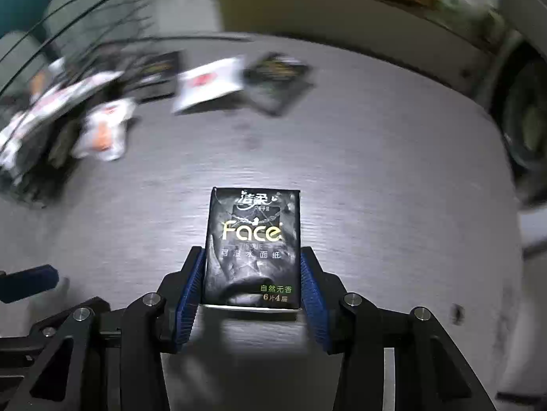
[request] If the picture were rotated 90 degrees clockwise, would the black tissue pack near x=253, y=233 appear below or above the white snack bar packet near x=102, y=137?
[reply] below
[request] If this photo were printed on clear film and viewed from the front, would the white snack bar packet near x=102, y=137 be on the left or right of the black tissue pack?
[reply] left
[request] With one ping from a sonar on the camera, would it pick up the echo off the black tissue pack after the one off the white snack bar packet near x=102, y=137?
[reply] no
